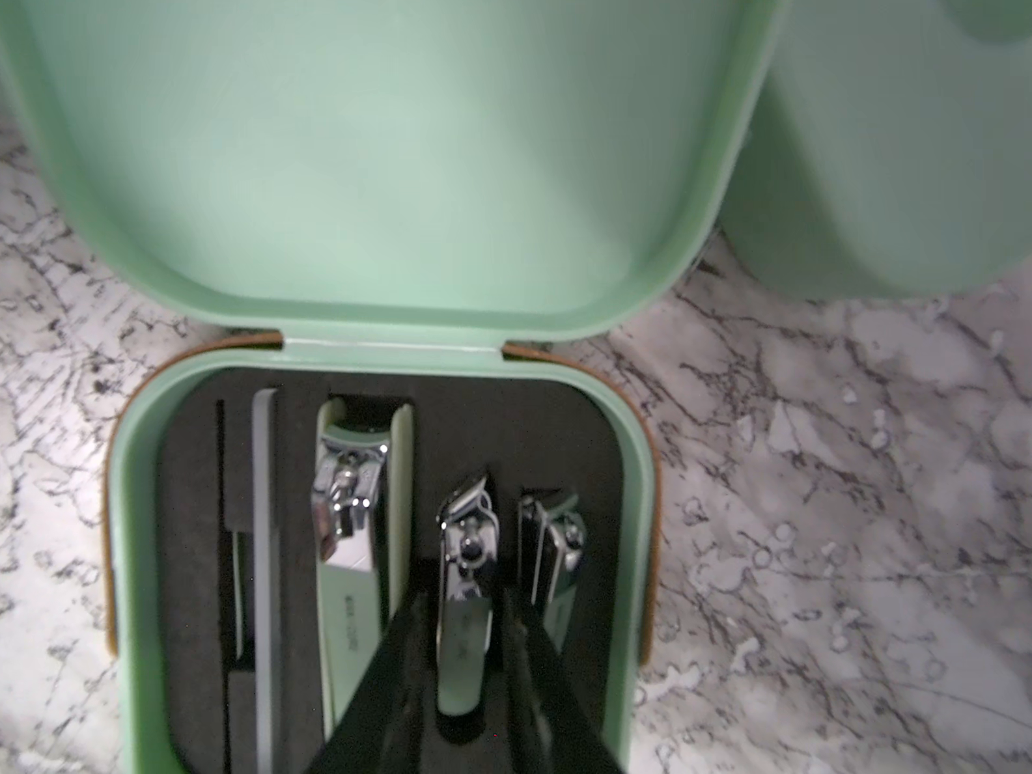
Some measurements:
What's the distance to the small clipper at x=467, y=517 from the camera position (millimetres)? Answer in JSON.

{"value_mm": 92}

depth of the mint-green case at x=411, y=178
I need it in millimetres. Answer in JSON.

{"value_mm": 67}

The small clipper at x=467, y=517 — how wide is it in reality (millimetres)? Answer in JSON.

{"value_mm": 11}

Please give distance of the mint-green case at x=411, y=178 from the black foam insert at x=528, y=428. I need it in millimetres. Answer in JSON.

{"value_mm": 51}

